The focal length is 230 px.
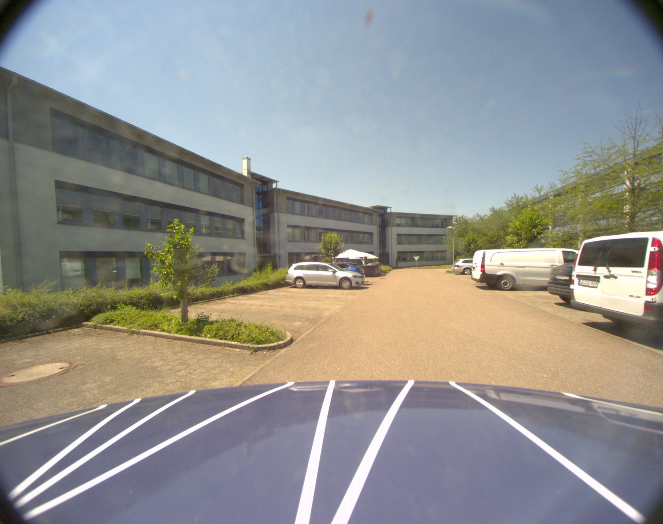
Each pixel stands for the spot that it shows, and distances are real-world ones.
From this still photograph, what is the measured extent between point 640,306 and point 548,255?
7.66m

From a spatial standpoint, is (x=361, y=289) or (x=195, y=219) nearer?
(x=361, y=289)

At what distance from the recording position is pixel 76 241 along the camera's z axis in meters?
11.1

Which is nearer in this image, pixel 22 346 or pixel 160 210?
pixel 22 346

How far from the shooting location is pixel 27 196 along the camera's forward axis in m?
9.73

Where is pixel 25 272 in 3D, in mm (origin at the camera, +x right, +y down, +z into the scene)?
(-12774, 309, 9695)

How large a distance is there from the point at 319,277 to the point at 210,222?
1141cm

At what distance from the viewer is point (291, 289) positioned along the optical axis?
13.6 metres

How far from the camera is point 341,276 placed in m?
12.5

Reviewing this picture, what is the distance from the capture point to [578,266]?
5009mm

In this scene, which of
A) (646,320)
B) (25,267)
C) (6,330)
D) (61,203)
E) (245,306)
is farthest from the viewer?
(61,203)

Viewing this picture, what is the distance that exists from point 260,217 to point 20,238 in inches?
666

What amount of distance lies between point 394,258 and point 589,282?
3812 cm

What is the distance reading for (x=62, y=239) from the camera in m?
10.7

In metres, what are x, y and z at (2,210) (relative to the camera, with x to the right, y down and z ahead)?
(-12.97, -2.12, 9.14)

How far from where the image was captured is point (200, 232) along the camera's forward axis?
57.8 feet

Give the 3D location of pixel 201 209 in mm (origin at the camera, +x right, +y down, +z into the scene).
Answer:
(-9891, -4155, 17529)

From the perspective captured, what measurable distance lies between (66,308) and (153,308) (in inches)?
74.6

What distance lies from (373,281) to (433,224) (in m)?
33.0

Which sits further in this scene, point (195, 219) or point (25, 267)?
point (195, 219)

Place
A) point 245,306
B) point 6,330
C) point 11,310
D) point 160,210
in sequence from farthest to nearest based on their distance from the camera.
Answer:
1. point 160,210
2. point 245,306
3. point 11,310
4. point 6,330

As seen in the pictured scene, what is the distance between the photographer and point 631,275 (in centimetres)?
371

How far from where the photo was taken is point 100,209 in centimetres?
1222
